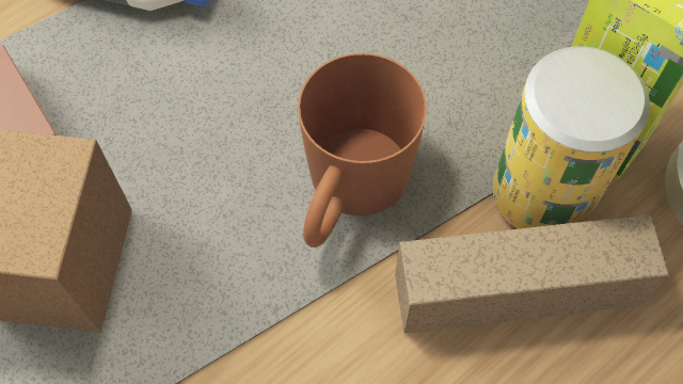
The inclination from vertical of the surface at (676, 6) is 90 deg.
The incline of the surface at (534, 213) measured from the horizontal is 90 deg.
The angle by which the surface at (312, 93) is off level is 88 deg.
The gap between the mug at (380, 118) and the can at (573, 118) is 5 centimetres.
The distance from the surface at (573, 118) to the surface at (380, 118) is 15 centimetres.
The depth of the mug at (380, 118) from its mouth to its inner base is 8 centimetres.
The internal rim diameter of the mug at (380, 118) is 7 centimetres.
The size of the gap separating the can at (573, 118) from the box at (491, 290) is 1 centimetre.
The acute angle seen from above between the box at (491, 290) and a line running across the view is 7 deg.
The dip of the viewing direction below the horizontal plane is 64 deg.
